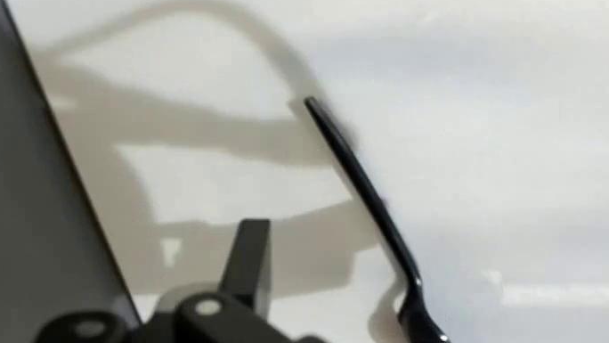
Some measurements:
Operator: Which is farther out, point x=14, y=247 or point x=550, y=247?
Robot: Point x=14, y=247 is the farther one.
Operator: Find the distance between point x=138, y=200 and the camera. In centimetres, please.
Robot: Depth: 28.7cm.
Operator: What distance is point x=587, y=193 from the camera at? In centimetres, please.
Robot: 21.4cm or so.
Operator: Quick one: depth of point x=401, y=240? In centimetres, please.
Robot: Approximately 24.6cm.
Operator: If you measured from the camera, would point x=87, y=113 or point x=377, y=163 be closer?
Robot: That would be point x=377, y=163.
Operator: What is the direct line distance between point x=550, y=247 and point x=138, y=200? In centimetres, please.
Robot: That's roughly 17.0cm.
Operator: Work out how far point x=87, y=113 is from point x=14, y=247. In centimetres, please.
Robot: About 6.2cm, straight-line.
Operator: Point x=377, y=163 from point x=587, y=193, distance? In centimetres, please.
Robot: Estimated: 7.2cm.
